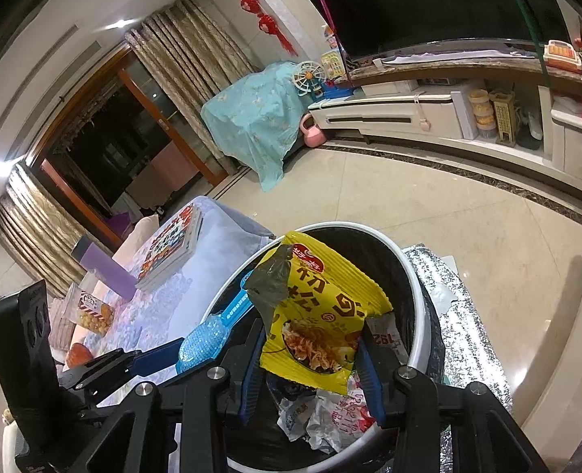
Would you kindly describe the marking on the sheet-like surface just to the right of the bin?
Black-and-white speckles
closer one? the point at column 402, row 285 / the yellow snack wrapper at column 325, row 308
The yellow snack wrapper at column 325, row 308
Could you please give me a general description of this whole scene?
A black gripper is holding a crumpled, shiny packet over a bin that already has some litter inside. To the left is a table with a light cloth and several items on it, and a tiled floor stretches out behind. Further back there are a cloth-covered object, low white furniture and patterned curtains.
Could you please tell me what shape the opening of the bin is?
Round
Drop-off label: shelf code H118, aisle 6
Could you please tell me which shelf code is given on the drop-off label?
The shelf code on the label is H118.
